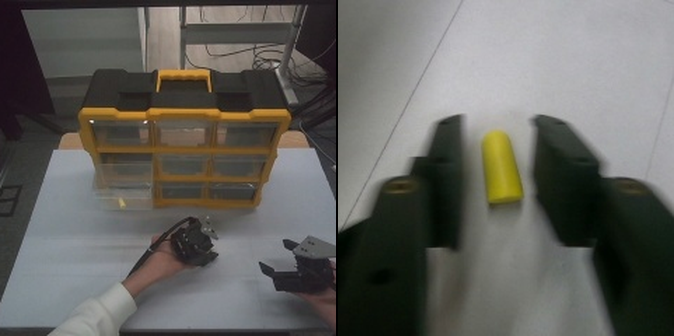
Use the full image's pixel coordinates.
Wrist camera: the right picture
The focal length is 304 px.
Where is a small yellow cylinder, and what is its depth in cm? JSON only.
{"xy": [501, 168], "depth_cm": 9.7}
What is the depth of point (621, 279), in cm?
6.3
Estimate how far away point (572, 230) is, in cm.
7.8
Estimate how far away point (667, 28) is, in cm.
12.6
